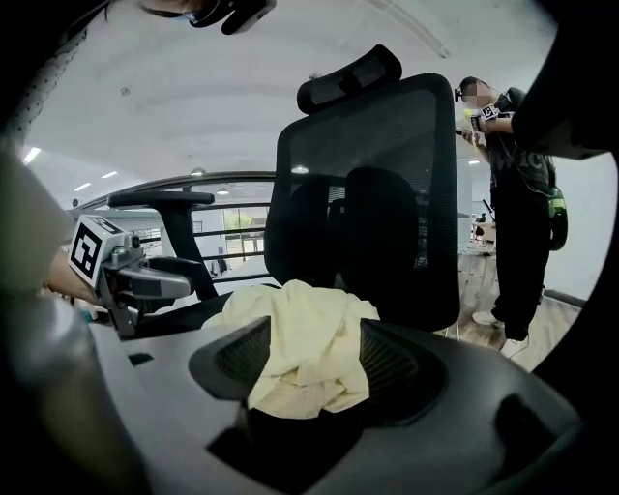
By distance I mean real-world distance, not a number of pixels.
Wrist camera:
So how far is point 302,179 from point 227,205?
0.797 m

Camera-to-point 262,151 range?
4.520 m

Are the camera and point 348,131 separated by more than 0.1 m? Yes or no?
yes

